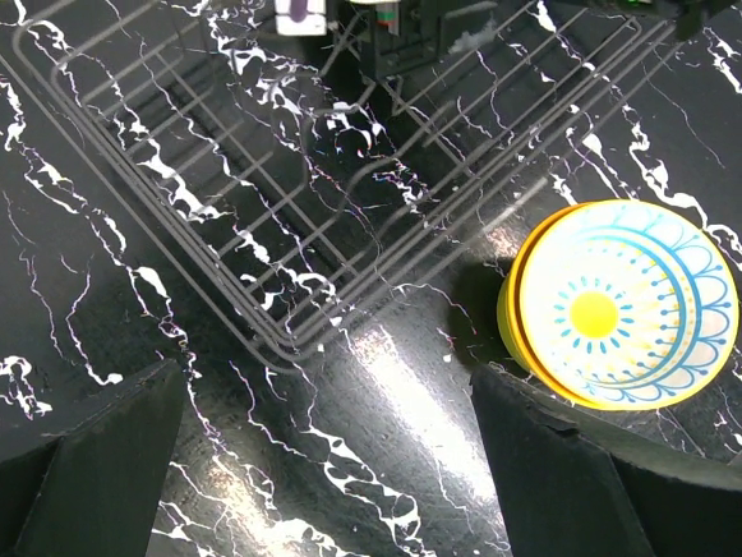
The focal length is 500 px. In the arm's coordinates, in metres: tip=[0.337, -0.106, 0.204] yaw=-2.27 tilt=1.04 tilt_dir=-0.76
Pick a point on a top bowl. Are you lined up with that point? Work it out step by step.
Top bowl: at (628, 299)
Spot straight below the gripper: (300, 387)
Gap right in the picture ≈ 0.211 m
Gap up in the picture ≈ 0.058 m
Picture right, in the arm's axes = (cos(yaw), sin(yaw)) = (cos(-2.27), sin(-2.27)) = (-0.644, -0.765)
Picture up, in the arm's axes = (-sin(yaw), cos(yaw)) = (0.765, -0.644)
Move = gap right * picture right + gap up * picture up = 0.211 * (-0.644, -0.765) + 0.058 * (0.765, -0.644) = (-0.092, -0.199) m
New position = tip + move = (0.337, -0.106) + (-0.092, -0.199) = (0.245, -0.305) m
Length of the move = sqrt((-0.092)^2 + (-0.199)^2) = 0.219 m
Lined up (within 0.02 m)? 0.219 >= 0.02, so no
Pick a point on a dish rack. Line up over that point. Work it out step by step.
Dish rack: at (296, 205)
Spot straight below the gripper: (300, 387)
Gap right in the picture ≈ -0.006 m
Gap up in the picture ≈ 0.128 m
Picture right, in the arm's axes = (cos(yaw), sin(yaw)) = (cos(-2.27), sin(-2.27)) = (-0.644, -0.765)
Picture up, in the arm's axes = (-sin(yaw), cos(yaw)) = (0.765, -0.644)
Move = gap right * picture right + gap up * picture up = -0.006 * (-0.644, -0.765) + 0.128 * (0.765, -0.644) = (0.102, -0.078) m
New position = tip + move = (0.337, -0.106) + (0.102, -0.078) = (0.439, -0.184) m
Length of the move = sqrt(0.102^2 + (-0.078)^2) = 0.128 m
Lined up already (within 0.02 m)? 0.128 >= 0.02, so no
